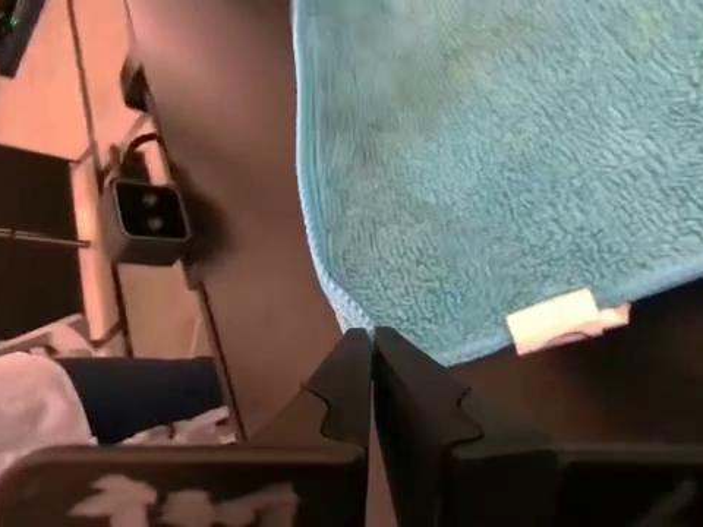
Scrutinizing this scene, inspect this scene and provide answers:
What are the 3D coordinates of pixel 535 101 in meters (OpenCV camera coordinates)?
(0.063, -0.055, 0.166)

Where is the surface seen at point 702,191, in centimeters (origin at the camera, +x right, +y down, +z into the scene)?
(9.6, -2.0, 13.6)

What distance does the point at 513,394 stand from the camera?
0.17m

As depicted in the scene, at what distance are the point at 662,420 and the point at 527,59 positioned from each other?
12.3cm

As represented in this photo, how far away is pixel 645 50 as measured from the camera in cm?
14.7

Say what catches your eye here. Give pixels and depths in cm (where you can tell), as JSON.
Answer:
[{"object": "small white tag", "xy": [567, 318]}, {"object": "towel", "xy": [541, 161], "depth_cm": 16.2}]

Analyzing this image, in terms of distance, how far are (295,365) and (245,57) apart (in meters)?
0.18

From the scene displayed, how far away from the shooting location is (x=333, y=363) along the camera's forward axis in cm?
8.4

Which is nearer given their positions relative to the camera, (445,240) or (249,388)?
(445,240)

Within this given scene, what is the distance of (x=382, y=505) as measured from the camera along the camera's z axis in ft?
0.65

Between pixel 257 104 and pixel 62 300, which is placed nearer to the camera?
pixel 257 104

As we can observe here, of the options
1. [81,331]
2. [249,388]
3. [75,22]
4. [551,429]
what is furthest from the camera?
[75,22]

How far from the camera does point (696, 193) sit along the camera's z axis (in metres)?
0.14

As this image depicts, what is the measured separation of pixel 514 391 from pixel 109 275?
2498 mm

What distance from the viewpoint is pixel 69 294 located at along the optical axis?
2225mm

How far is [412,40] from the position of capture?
0.20 meters

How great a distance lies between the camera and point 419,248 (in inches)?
7.05

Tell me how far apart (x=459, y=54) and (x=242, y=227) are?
147mm
